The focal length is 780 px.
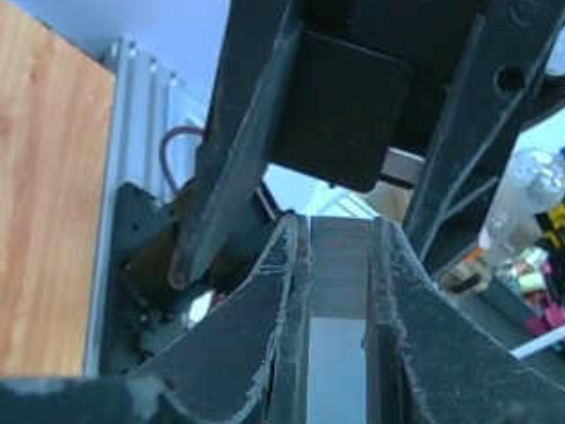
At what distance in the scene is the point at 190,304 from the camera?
25.54 inches

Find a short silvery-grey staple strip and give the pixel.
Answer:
[336, 304]

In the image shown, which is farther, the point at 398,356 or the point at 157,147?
the point at 157,147

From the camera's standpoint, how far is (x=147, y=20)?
83.5 centimetres

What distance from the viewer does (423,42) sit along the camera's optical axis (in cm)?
23.5

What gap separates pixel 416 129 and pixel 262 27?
6.6 centimetres

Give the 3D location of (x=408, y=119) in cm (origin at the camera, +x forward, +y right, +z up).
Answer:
(25.0, 4.1, 3.0)

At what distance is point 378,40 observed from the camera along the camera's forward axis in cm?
23.8

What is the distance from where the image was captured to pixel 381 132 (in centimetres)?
24.9

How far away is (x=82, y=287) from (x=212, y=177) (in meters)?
0.437

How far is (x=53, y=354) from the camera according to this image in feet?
1.835

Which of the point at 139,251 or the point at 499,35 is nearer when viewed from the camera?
the point at 499,35

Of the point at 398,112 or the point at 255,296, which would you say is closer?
the point at 255,296

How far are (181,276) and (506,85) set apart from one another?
10.2 cm

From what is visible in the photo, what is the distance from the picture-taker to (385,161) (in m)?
0.253

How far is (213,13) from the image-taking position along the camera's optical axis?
2.745 feet

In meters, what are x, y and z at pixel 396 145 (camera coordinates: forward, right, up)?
(0.257, 0.038, 0.022)

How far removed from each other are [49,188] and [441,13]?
473 millimetres
